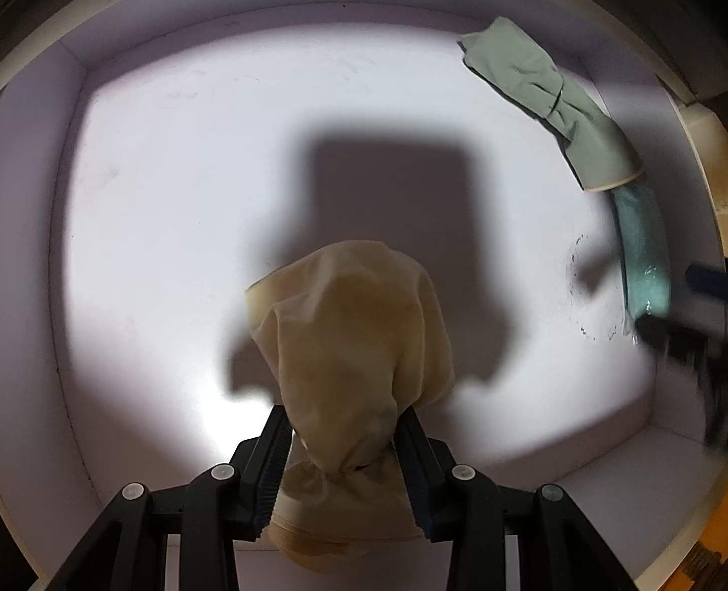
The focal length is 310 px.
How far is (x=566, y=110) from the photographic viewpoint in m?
0.124

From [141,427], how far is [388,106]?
19.8 cm

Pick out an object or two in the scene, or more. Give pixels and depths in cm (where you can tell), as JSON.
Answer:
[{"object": "green cloth", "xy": [550, 101], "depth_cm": 12.4}, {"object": "tan cloth", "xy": [349, 332], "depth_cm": 8.6}, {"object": "white bin", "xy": [22, 282]}]

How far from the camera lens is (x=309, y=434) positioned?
82 mm

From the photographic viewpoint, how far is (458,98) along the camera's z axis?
5.57 inches

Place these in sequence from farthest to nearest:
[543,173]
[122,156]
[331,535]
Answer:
[543,173], [122,156], [331,535]

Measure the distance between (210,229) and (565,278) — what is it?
17.8 cm

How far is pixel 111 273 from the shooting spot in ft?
0.368

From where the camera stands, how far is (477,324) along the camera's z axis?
135 millimetres

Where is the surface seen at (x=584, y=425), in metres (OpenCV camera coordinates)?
(0.139, 0.075, 0.145)

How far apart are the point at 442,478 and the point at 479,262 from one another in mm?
99

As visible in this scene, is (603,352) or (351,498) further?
(603,352)

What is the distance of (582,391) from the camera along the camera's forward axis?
14.4 centimetres

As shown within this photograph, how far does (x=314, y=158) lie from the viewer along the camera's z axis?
0.421ft

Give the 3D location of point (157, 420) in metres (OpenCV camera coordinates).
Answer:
(-0.096, 0.056, 0.112)

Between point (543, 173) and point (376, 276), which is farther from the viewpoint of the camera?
point (543, 173)

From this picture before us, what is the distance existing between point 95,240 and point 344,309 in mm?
135

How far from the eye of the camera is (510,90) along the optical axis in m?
0.135
